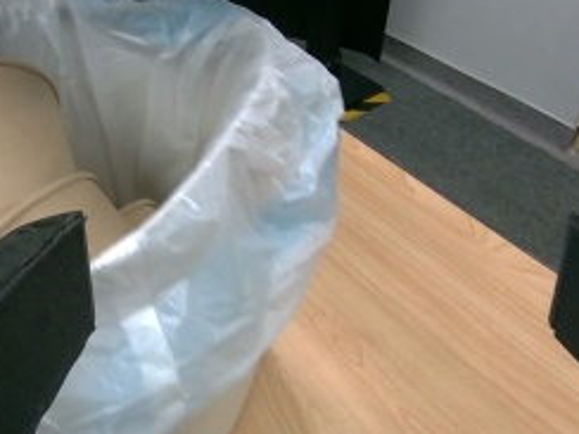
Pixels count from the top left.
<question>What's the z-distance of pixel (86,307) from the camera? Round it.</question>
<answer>Approximately 9 cm.</answer>
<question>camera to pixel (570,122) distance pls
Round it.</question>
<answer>I'd say 145 cm.</answer>
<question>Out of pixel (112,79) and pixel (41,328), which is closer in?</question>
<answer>The nearer one is pixel (41,328).</answer>
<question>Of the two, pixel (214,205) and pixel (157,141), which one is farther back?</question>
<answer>The more distant is pixel (157,141).</answer>
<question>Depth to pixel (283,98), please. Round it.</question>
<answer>Roughly 21 cm.</answer>
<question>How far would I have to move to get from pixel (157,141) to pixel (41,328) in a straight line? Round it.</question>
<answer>25 cm or so.</answer>
